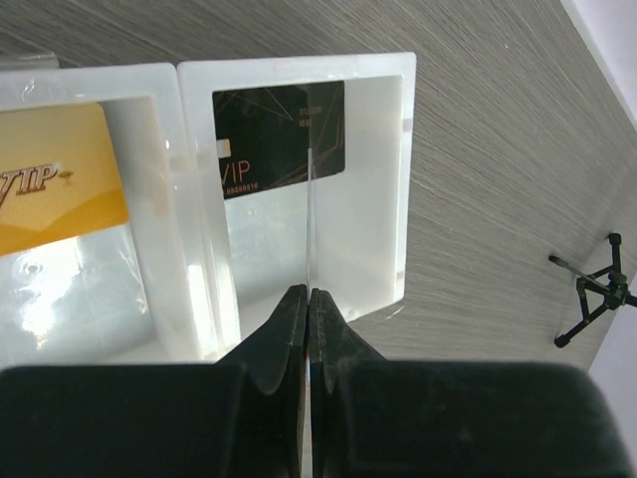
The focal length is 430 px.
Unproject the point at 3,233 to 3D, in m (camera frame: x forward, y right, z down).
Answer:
(0.168, -0.126, -0.002)

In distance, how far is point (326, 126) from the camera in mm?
242

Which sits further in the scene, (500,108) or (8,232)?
(500,108)

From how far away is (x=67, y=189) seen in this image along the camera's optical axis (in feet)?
0.581

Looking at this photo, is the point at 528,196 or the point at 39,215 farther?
the point at 528,196

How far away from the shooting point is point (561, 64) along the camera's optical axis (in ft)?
1.431

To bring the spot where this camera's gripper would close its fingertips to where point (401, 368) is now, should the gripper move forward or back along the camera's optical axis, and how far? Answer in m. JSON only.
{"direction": "back", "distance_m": 0.116}

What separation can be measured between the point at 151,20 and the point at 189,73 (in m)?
0.083

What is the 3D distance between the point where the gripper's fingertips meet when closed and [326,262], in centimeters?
15.7

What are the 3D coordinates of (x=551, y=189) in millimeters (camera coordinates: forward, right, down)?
(510, 277, -58)

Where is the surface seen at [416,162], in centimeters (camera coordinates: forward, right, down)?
(35.3, 8.0, -6.2)

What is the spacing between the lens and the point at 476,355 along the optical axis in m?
0.529

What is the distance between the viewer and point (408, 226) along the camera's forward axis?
37.3 centimetres

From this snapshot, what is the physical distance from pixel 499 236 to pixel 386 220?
10.79 inches

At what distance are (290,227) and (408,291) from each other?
16.1 cm

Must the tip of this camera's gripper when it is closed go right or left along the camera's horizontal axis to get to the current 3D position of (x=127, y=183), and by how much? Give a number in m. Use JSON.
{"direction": "left", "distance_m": 0.084}

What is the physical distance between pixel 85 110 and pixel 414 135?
24.2 cm

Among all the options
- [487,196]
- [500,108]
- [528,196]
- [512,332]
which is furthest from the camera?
[512,332]

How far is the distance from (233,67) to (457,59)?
24.7 centimetres

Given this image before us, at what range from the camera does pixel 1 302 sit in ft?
0.663

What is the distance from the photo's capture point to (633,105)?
0.560m

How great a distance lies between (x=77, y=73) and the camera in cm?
13.1

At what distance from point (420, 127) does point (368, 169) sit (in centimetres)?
12.1

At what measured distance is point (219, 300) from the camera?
185 mm

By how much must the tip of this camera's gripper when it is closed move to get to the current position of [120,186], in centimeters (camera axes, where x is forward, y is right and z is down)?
(4.0, -8.3, -4.2)

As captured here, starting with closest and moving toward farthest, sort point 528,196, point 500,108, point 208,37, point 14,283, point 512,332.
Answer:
point 14,283 → point 208,37 → point 500,108 → point 528,196 → point 512,332

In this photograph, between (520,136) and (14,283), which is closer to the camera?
(14,283)
